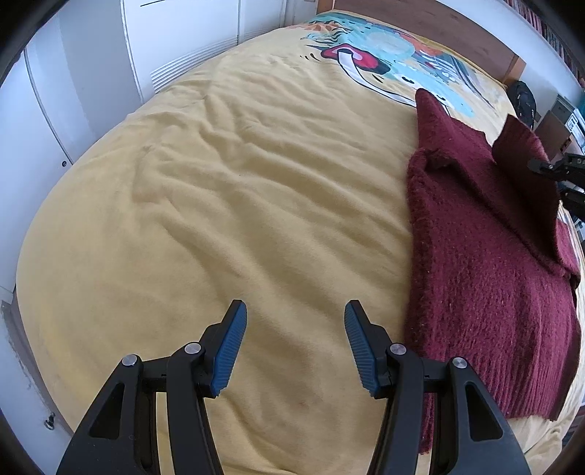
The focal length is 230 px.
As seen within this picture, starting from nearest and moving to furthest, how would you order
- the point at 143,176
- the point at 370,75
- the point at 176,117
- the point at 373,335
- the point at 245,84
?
the point at 373,335 < the point at 143,176 < the point at 176,117 < the point at 245,84 < the point at 370,75

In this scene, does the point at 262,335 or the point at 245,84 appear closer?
the point at 262,335

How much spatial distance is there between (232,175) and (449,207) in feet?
0.692

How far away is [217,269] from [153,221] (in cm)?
7.8

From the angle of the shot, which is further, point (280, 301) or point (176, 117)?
point (176, 117)

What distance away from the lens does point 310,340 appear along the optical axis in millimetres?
138

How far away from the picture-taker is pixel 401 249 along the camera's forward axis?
167 mm

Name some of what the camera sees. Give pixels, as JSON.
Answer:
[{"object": "sweater", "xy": [486, 292]}, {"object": "wooden headboard", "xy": [420, 22]}]

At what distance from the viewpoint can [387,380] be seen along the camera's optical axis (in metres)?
0.063

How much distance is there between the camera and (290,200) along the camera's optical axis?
7.13 inches

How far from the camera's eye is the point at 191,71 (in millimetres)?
332

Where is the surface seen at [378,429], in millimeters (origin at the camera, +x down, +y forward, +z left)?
(132, 113, -62)

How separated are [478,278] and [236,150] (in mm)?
266

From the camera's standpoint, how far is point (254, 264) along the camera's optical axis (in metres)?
0.157

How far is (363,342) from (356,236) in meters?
0.102

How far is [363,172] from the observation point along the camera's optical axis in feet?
0.654

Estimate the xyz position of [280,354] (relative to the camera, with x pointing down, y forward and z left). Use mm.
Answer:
(70, 133, 8)

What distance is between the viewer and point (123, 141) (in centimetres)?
22.0
